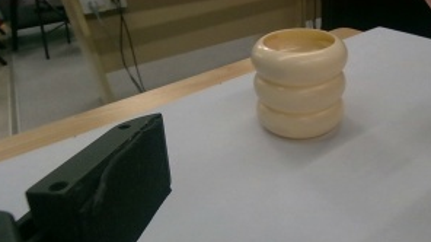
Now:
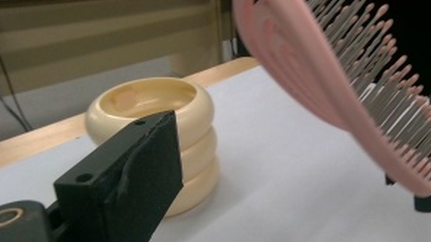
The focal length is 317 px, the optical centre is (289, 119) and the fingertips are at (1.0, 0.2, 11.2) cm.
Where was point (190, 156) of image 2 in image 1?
[323, 91]
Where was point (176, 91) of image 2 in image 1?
[313, 40]
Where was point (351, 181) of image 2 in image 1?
out of view
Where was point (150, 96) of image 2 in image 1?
[293, 44]
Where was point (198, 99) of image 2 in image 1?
[336, 45]
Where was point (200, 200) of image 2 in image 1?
[327, 130]
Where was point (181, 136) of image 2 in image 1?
[315, 72]
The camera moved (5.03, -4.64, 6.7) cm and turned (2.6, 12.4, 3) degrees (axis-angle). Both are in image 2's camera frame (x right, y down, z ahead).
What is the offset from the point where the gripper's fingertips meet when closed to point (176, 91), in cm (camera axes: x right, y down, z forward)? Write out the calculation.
In image 1: (313, 40)
Lens distortion: small
Corrected for the turn = (313, 40) rotated by (-2.6, -12.4, -3) degrees = (240, 55)
Disparity in x = 240 − 176 = 64 px
Pixels from centre = 240 − 289 = -49 px
Depth = (focal length × move right − pixels from centre × move ahead) / disparity = (317 × 5.03 − (-49) × 6.7) / 64 = (1594.51 − (-328.3)) / 64 = 1922.81 / 64 = 30.0 cm
Right of the camera = (x − centre x) × depth / focal length = (176 − 289) × 30.0 / 317 = -10.7 cm
Down from the camera = (y − centre y) × depth / focal length = (91 − 119) × 30.0 / 317 = -2.6 cm
From the fingertips = (right, down, depth) − fingertips = (-10.7, -2.6, 30.0) − (1.0, 0.2, 11.2) = (-11.7, -2.8, 18.8) cm
Would the fingertips close on that exact spot? no
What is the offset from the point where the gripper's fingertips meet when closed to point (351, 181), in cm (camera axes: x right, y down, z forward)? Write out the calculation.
In image 1: out of view, so can't triangulate
Depth ≈ 33.3 cm
Right of the camera = (x − centre x) × depth / focal length = (351 − 289) × 33.3 / 317 = 6.5 cm
Down from the camera = (y − centre y) × depth / focal length = (181 − 119) × 33.3 / 317 = 6.5 cm
From the fingertips = (right, down, depth) − fingertips = (6.5, 6.5, 33.3) − (1.0, 0.2, 11.2) = (5.5, 6.3, 22.1) cm
Would the fingertips close on that exact spot? no
